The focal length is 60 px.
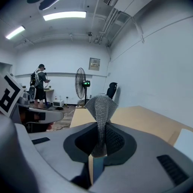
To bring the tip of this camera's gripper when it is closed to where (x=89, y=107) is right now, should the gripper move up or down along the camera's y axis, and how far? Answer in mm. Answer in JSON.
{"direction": "up", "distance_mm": 25}

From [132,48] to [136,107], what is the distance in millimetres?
1396

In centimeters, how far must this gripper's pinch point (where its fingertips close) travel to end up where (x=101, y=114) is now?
2.1

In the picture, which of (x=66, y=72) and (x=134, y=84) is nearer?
(x=134, y=84)

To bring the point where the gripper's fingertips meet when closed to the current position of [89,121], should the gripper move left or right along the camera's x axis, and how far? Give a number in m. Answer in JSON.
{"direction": "left", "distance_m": 0.055}

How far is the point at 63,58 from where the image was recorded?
6.574 feet

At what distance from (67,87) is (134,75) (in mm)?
2515

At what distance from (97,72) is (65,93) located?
5.605ft

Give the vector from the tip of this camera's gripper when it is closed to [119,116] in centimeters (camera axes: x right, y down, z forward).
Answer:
(21.1, 14.8, 39.1)

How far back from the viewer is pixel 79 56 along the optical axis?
2096 mm

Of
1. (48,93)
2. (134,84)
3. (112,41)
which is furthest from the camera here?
(48,93)

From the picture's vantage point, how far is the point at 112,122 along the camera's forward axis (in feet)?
1.379

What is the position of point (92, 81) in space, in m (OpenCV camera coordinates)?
(-0.193, -0.647, 2.440)

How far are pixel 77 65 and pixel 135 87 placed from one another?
2.271m

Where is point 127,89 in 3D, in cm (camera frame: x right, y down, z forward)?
(75.6, -16.0, 128.7)

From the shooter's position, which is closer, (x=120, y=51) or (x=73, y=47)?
(x=120, y=51)

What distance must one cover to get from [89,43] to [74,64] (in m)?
1.174

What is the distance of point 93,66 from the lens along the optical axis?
7.495 feet

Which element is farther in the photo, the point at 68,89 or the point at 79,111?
the point at 68,89

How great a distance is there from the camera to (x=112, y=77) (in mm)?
2093

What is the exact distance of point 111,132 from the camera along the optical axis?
0.076 meters

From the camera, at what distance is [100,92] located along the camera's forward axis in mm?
2556

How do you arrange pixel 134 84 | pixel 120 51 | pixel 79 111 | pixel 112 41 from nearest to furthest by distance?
1. pixel 79 111
2. pixel 134 84
3. pixel 120 51
4. pixel 112 41

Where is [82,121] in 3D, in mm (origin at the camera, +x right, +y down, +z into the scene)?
(-106, 193, 415)

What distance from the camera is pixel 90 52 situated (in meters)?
2.108

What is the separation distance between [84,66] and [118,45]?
157.9 centimetres

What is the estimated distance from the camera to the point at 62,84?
7.671 feet
